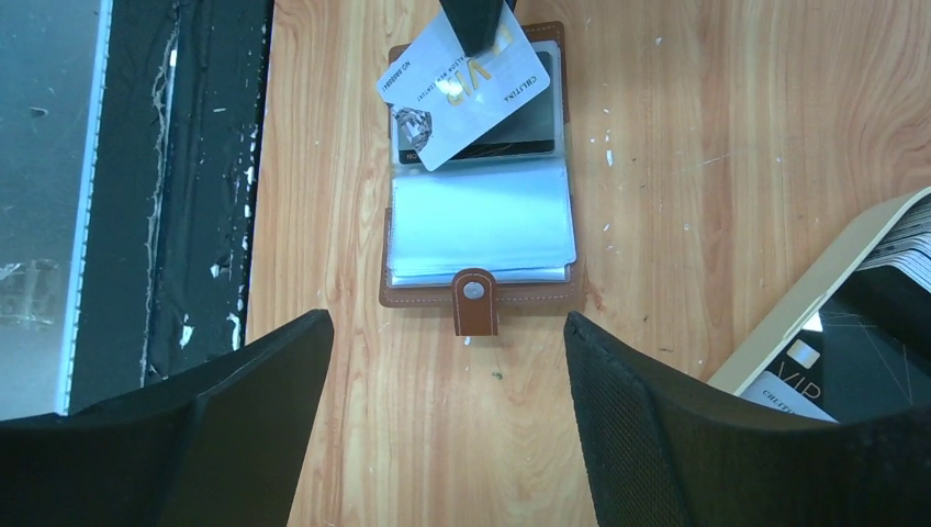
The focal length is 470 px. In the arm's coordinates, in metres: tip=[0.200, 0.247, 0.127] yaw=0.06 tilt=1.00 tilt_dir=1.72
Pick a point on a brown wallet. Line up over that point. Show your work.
Brown wallet: at (473, 310)
Going straight down, the gripper lands at: (473, 322)
Gap right in the image ≈ 0.000 m
Gap up in the image ≈ 0.005 m
Image right, in the arm's axes = (cos(yaw), sin(yaw)) = (cos(0.06), sin(0.06)) = (0.998, 0.060)
Image up, in the arm's axes = (-sin(yaw), cos(yaw)) = (-0.060, 0.998)
Move = gap right · image right + gap up · image up = 0.000 · (0.998, 0.060) + 0.005 · (-0.060, 0.998) = (0.000, 0.005) m
Target = tip + move = (0.200, 0.247) + (0.000, 0.005) = (0.200, 0.252) m
Distance to move = √(0.000² + 0.005²) = 0.005 m
Lined up before the move (within 0.02 m)? 0.005 < 0.02, so yes
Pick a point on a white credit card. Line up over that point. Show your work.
White credit card: at (450, 93)
Going straight down, the gripper lands at: (473, 322)
Gap right in the image ≈ -0.008 m
Gap up in the image ≈ 0.106 m
Image right, in the arm's axes = (cos(yaw), sin(yaw)) = (cos(0.06), sin(0.06)) = (0.998, 0.060)
Image up, in the arm's axes = (-sin(yaw), cos(yaw)) = (-0.060, 0.998)
Move = gap right · image right + gap up · image up = -0.008 · (0.998, 0.060) + 0.106 · (-0.060, 0.998) = (-0.014, 0.105) m
Target = tip + move = (0.200, 0.247) + (-0.014, 0.105) = (0.186, 0.352) m
Distance to move = √((-0.014)² + 0.105²) = 0.106 m
Lined up before the move (within 0.02 m)? 0.106 ≥ 0.02, so no
